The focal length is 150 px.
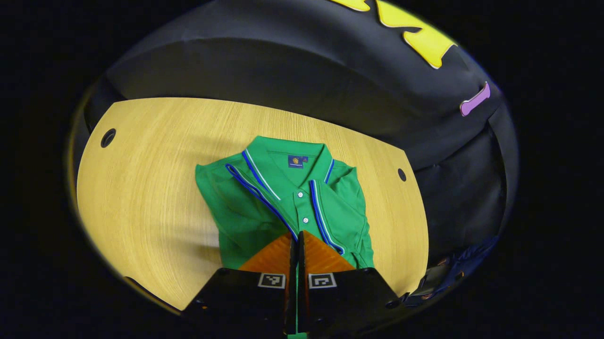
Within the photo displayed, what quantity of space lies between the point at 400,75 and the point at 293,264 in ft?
1.305

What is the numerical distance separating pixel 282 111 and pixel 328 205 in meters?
0.246

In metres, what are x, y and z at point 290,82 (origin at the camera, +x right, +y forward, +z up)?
(-0.020, 0.240, 0.193)

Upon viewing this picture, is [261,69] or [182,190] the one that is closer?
[182,190]

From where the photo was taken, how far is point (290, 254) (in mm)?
99

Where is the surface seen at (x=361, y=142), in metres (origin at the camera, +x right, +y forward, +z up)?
(0.169, 0.393, 0.091)

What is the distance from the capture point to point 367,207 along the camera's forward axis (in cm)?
29.0

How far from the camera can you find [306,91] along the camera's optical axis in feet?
0.874

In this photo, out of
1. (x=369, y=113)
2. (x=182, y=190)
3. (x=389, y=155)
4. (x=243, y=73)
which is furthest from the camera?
(x=389, y=155)

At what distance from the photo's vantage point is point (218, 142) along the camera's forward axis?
0.218 m

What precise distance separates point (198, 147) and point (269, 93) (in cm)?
18.0

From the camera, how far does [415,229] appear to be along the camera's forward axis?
1.148 ft

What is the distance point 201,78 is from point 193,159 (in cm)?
18.4

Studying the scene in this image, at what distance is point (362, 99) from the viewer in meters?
0.291

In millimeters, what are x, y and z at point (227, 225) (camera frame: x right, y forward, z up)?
(-93, 163, -78)

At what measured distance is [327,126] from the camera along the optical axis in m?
0.357

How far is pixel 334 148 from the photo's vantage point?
327 millimetres

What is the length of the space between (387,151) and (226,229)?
1.652 feet

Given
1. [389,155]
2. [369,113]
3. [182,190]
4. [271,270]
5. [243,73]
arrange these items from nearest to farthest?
[271,270], [182,190], [243,73], [369,113], [389,155]

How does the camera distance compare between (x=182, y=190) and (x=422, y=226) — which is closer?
(x=182, y=190)

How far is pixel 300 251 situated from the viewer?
0.103 meters

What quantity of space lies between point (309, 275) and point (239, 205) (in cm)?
14.1
